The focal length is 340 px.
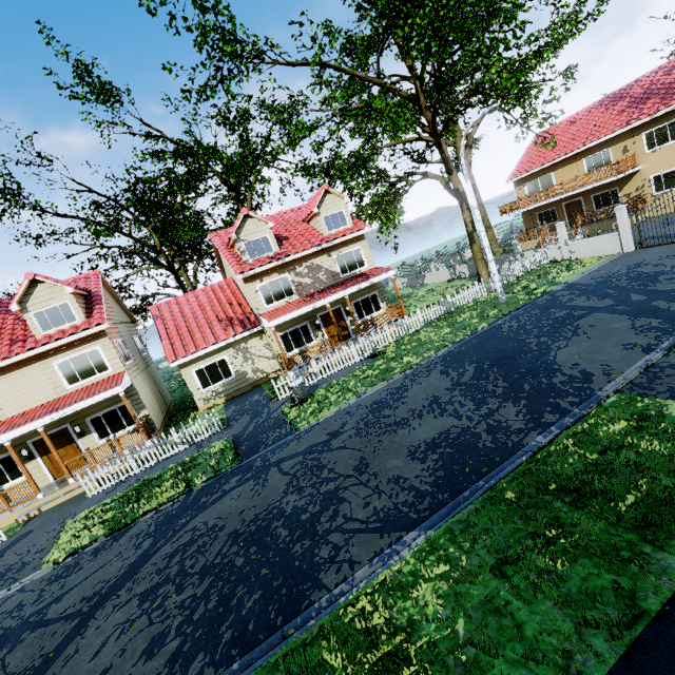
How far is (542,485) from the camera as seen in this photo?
606 centimetres

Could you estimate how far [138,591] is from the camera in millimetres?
7434

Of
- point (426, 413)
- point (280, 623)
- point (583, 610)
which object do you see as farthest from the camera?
point (426, 413)

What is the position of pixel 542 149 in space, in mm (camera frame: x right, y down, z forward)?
(19118, -17545, 31453)

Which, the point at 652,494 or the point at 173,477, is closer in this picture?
the point at 652,494

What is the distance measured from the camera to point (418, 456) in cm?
827

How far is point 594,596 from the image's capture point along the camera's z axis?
4.07 meters

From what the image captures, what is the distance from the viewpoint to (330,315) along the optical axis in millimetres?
18750

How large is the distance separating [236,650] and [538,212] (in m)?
38.2

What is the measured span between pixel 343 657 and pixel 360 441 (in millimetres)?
5551

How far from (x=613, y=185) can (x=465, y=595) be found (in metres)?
33.2

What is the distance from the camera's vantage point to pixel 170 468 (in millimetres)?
13258

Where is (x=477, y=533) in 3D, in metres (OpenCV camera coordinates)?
(2.31, 3.24, 5.59)

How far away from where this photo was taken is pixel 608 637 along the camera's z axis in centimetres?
373

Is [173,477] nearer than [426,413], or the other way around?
[426,413]

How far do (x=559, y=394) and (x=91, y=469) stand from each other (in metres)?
18.2

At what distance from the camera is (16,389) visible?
15.2 m

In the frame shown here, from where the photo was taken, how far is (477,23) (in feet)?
92.4

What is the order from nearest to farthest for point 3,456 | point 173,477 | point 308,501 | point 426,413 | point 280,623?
point 280,623 < point 308,501 < point 426,413 < point 173,477 < point 3,456

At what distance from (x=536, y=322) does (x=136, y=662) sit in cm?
1530

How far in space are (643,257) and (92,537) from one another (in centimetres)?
2522

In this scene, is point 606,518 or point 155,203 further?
point 155,203

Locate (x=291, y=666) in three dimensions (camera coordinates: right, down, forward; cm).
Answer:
(-64, 460, 472)
